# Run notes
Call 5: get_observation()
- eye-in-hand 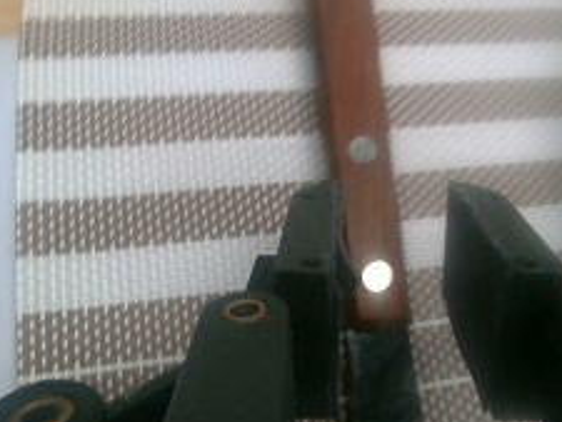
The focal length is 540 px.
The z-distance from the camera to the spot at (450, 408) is 10.9cm.
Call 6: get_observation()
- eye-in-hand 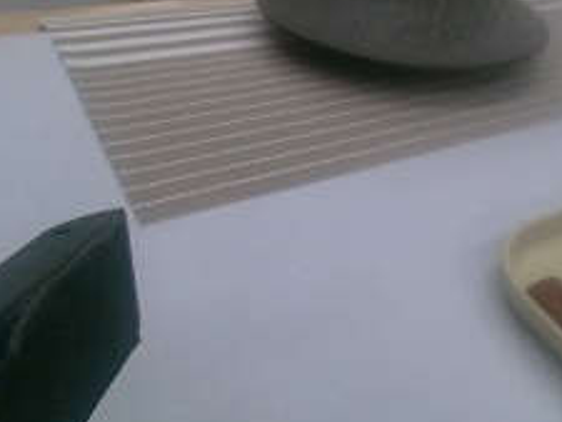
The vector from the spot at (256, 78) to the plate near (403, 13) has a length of 15.4cm.
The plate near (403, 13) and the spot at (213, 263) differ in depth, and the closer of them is the spot at (213, 263).
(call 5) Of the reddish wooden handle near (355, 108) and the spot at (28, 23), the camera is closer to the reddish wooden handle near (355, 108).
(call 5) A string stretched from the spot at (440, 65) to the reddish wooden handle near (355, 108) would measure 4.3cm.
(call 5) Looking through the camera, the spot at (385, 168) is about 10.1cm away.
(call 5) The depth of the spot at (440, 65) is 13.5cm.
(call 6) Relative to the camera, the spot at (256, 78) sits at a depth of 33.3cm.
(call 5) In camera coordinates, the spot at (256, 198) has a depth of 12.1cm.
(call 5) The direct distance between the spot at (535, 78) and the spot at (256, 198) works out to 7.9cm.
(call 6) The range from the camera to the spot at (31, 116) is 28.9cm.
